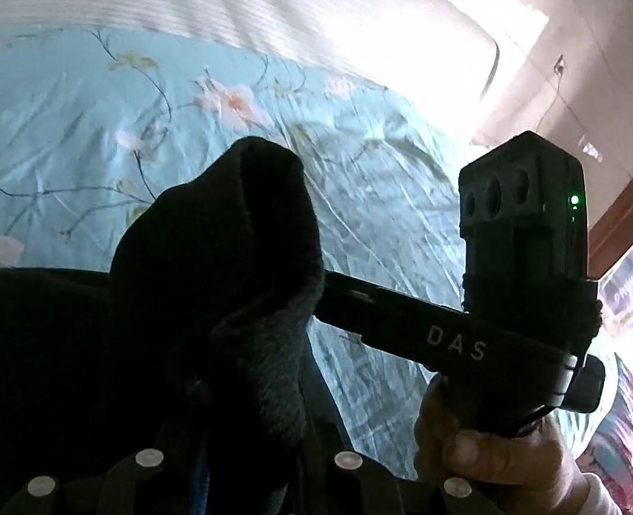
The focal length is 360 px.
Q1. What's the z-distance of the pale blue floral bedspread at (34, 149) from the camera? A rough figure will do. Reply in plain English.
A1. Around 260 mm.

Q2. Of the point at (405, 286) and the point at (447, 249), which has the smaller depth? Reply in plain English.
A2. That's the point at (405, 286).

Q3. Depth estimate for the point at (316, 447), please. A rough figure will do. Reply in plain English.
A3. The point at (316, 447) sits about 87 mm away.

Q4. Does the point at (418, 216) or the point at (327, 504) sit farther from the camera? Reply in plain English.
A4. Looks like the point at (418, 216).

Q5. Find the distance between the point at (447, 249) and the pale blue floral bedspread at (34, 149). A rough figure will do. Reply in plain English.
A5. Estimated: 491 mm.

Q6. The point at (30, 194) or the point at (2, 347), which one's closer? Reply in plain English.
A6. The point at (2, 347) is nearer.

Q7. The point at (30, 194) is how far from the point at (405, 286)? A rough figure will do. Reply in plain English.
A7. 361 mm

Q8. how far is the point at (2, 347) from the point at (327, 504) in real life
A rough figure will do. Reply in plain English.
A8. approx 169 mm

